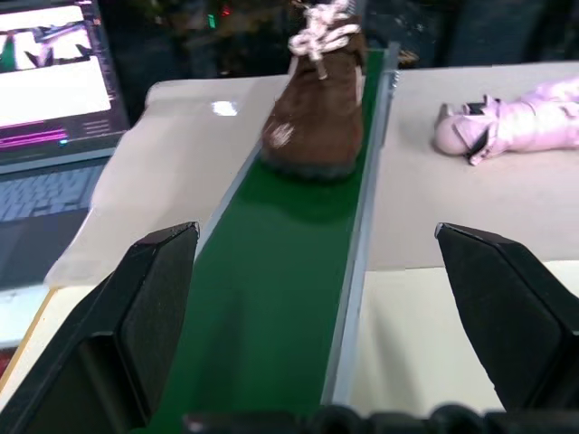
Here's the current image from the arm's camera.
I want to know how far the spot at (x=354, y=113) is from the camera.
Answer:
21.7 centimeters
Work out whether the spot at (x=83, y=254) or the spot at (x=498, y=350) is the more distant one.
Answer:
the spot at (x=83, y=254)
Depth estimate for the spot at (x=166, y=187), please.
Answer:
32.9 centimeters
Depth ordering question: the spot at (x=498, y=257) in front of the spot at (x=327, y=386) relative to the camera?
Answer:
yes
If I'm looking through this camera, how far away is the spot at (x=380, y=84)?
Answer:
28.2 centimeters
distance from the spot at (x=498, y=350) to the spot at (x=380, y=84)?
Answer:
24.8 centimeters
